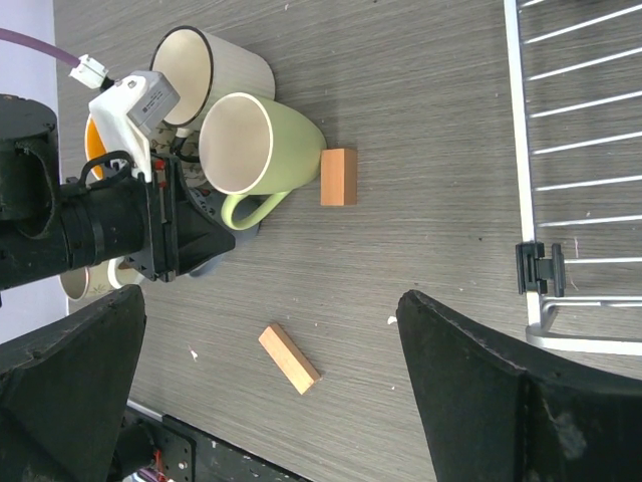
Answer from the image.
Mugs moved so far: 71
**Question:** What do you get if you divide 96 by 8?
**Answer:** Dividing 96 by 8 gives 12.

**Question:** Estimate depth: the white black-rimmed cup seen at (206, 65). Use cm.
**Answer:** 38.1 cm.

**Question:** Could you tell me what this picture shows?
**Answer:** It shows a black robot arm beside a cluster of mugs on a grey wood-look surface, with two small wooden blocks, part of a white wire rack, and dark gripper fingers at the lower edge.

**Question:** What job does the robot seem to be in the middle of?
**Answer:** It seems to be handling a group of mugs on a wood-look surface, perhaps to move them to the white wire rack.

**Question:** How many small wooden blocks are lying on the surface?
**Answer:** There are two small wooden blocks.

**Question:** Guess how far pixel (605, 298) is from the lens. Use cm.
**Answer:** 28.1 cm.

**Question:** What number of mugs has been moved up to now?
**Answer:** 71 mugs

